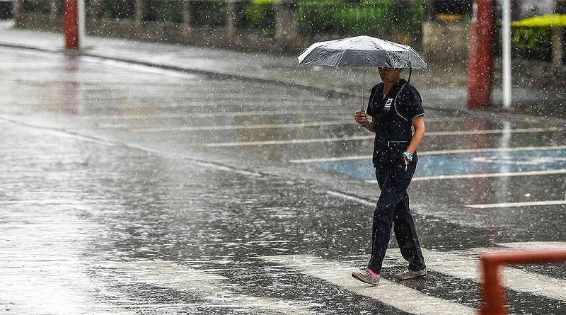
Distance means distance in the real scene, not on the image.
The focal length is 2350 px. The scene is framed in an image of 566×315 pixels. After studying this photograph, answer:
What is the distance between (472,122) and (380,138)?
20733 millimetres

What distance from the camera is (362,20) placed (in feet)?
201

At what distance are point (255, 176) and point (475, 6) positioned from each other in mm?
14953

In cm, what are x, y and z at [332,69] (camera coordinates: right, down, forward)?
(115, -205, 5430)

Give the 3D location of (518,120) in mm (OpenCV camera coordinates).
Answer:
(3831, -599, 38214)

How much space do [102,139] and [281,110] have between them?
28.0 ft

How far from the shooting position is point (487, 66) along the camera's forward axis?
41285mm

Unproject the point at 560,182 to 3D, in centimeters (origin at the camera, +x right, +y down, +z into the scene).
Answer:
(312, 28, 2633)

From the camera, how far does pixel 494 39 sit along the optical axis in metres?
41.4

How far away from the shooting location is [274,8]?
65.0m

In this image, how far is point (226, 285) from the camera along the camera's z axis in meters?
16.6

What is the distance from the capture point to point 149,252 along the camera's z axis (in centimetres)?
1899

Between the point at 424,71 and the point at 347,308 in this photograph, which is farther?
the point at 424,71

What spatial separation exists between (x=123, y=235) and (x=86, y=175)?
6565 millimetres

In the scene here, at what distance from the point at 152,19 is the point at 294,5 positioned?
11.4 meters

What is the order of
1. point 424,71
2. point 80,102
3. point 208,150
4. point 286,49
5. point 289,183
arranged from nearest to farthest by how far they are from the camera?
point 289,183 < point 208,150 < point 80,102 < point 424,71 < point 286,49

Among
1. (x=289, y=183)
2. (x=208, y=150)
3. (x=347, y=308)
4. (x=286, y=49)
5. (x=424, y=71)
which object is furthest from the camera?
(x=286, y=49)

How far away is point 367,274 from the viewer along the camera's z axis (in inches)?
658

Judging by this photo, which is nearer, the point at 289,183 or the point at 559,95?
the point at 289,183

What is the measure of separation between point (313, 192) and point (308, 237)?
4724mm

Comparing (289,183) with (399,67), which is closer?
(399,67)

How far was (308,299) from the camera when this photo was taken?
1592 centimetres

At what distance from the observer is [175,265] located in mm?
18013
